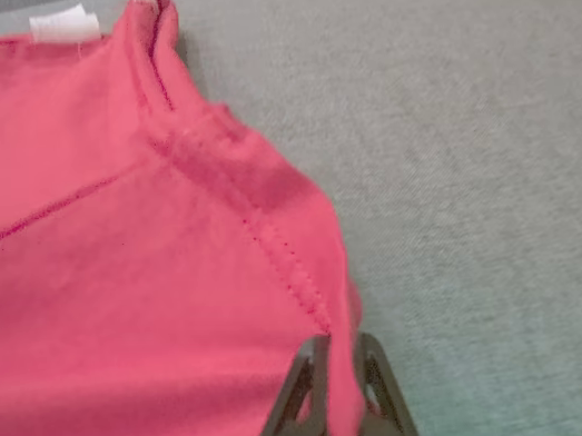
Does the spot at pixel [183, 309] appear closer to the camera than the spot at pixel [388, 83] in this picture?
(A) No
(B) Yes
(B)
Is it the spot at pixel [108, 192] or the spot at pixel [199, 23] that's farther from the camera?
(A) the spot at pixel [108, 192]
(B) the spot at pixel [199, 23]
(B)
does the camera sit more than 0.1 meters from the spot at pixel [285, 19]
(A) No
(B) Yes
(B)
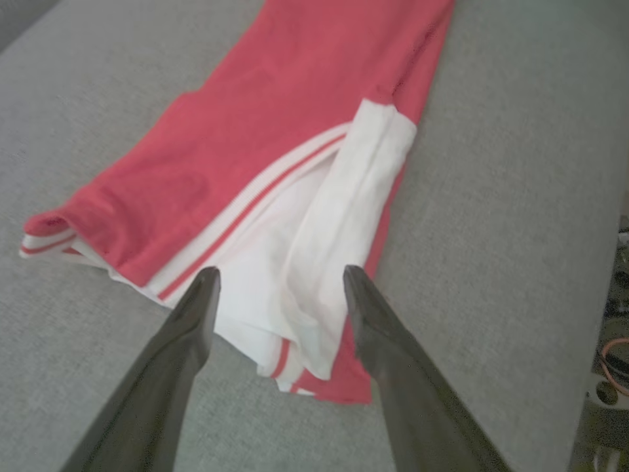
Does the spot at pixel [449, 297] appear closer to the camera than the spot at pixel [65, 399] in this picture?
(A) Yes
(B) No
(B)
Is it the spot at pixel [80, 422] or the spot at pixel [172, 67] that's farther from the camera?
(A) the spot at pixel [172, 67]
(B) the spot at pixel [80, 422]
(A)
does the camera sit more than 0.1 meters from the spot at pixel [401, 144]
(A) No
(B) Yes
(B)
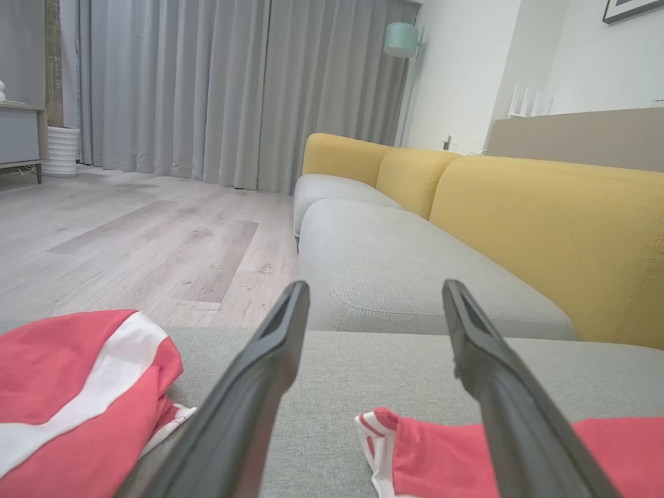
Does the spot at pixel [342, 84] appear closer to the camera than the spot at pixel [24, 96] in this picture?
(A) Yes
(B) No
(B)
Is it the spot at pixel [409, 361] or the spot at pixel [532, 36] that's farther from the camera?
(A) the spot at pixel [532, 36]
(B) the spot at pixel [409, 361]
(A)
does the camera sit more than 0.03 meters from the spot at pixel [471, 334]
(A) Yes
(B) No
(A)
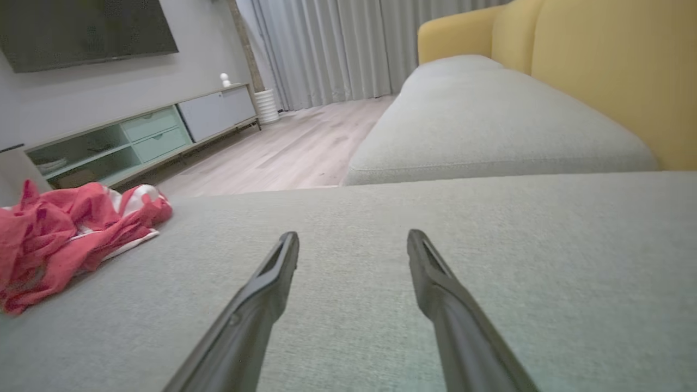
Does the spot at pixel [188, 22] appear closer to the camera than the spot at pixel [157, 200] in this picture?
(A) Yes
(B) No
(B)
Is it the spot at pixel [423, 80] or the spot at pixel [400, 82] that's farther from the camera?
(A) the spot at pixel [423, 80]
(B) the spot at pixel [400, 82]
(B)
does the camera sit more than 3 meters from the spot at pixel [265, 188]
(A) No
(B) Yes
(A)
